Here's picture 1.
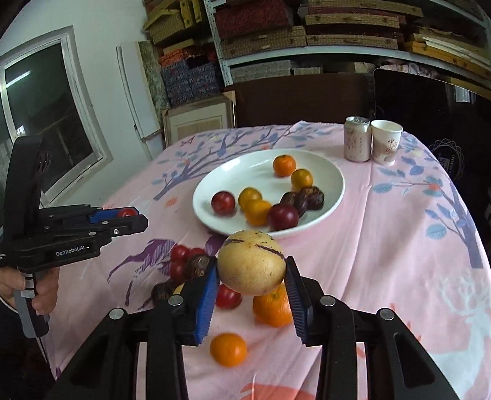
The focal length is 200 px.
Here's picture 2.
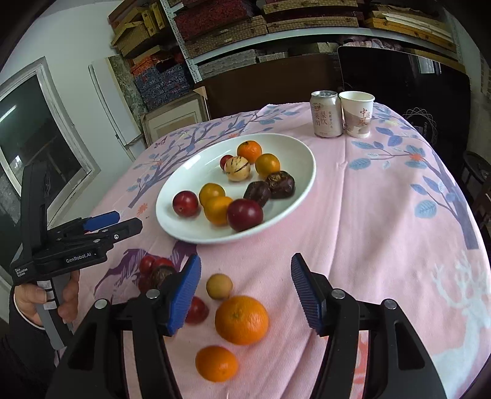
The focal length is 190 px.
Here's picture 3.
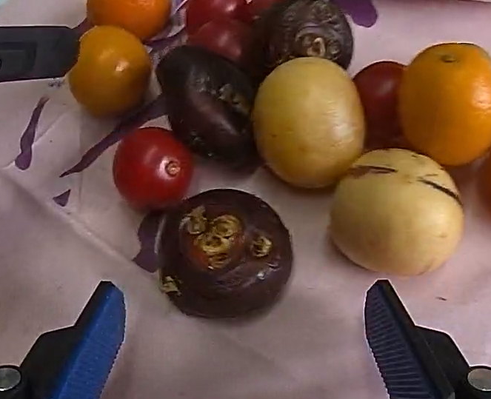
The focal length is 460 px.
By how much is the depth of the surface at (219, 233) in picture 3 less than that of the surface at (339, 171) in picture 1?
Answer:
18.4 cm
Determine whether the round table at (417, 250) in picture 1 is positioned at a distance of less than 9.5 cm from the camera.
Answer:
nope
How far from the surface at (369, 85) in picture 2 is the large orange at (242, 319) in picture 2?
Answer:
112.2 cm
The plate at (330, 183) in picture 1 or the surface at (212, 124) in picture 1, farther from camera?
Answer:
the surface at (212, 124) in picture 1
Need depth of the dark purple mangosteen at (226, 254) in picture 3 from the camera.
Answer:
13.0 cm
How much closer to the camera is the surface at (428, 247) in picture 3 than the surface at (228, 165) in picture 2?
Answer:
17.5 cm
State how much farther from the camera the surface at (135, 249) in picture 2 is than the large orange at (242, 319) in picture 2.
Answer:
14.9 cm
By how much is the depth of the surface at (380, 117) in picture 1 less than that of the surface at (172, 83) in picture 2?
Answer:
29.3 cm
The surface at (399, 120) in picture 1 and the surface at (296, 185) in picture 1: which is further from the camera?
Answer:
the surface at (399, 120) in picture 1
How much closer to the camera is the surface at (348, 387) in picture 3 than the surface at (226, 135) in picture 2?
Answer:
36.7 cm
